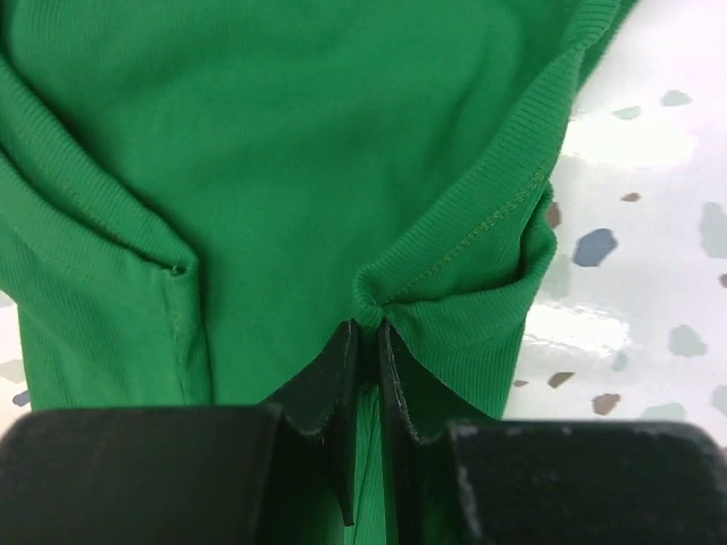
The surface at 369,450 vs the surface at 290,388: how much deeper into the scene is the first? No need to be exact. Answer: Roughly 9 centimeters.
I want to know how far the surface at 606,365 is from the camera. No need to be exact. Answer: Roughly 17 centimeters.
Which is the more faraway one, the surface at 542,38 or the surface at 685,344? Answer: The surface at 685,344.
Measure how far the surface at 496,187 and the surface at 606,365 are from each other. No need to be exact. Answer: Roughly 8 centimeters.
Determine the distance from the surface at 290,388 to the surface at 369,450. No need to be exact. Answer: Roughly 10 centimeters.
